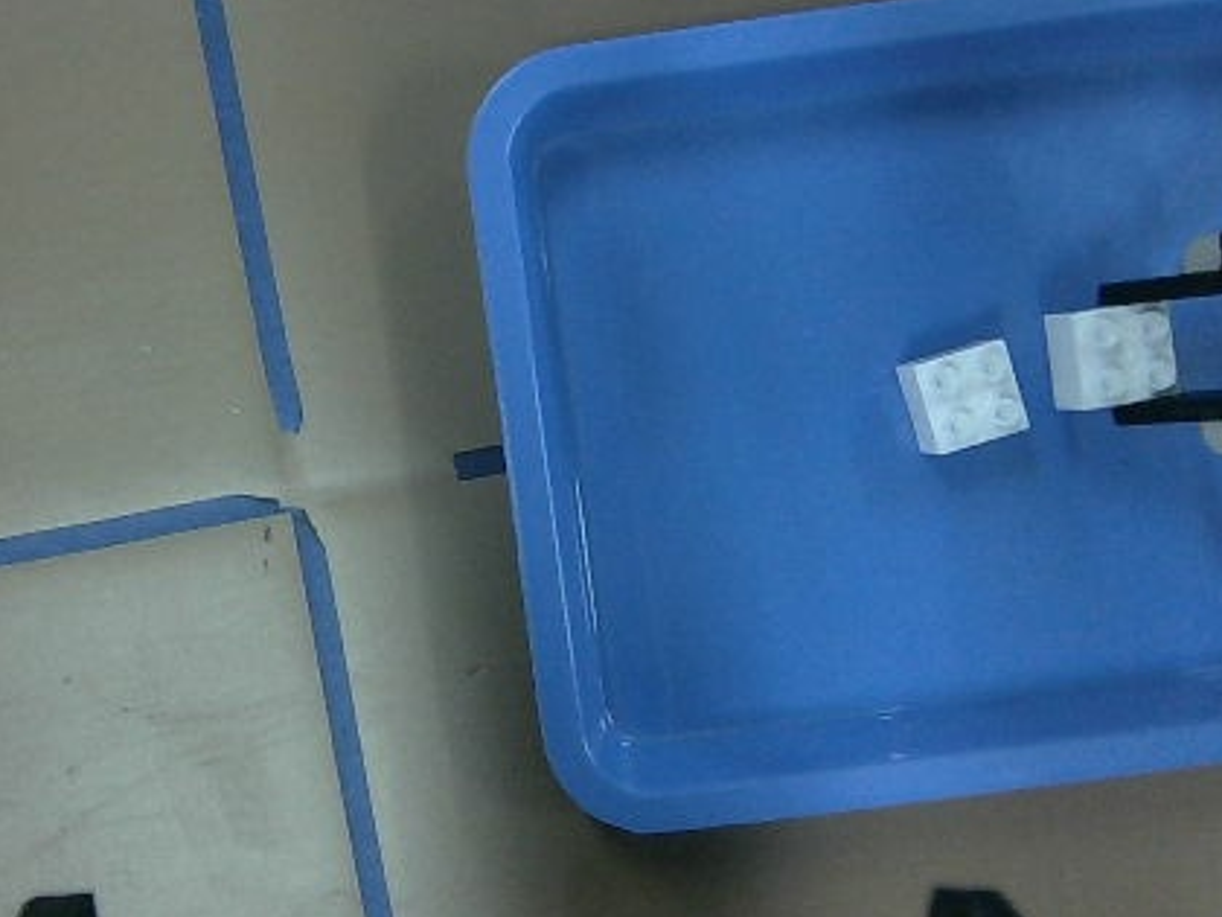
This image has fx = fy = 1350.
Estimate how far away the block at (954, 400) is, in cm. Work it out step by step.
True span ≈ 3.7 cm
Edge pixels: (912, 413), (1018, 381)
Apparent span = √((1018 − 912)² + (413 − 381)²) = 111 px
Depth = focal length × true span / apparent span = 1350 × 3.7 / 111 = 45.0 cm
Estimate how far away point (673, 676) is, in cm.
48.3
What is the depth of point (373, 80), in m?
0.48
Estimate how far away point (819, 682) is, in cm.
48.1
